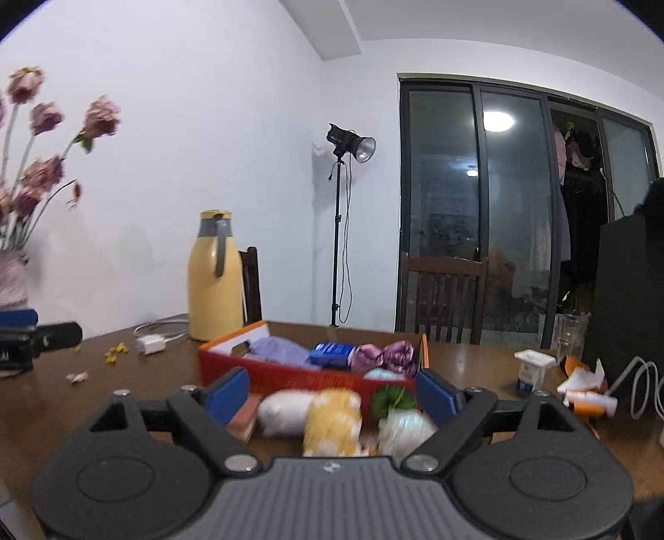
Please tell me the depth of the point at (214, 198) as seen from the camera. (in cm) Tell me briefly.
In camera coordinates, the point at (214, 198) has a depth of 108 centimeters.
How far away does the point at (435, 186) sit from the point where this was shot? (in cm) Tell me briefly.
The point at (435, 186) lies at roughly 196 centimeters from the camera.
Answer this for the image: the point at (396, 283) closer to the camera than the point at (253, 212)?
No.
depth of the point at (301, 204)
(in cm) Tell me briefly.
The estimated depth of the point at (301, 204) from the camera is 187 centimeters.
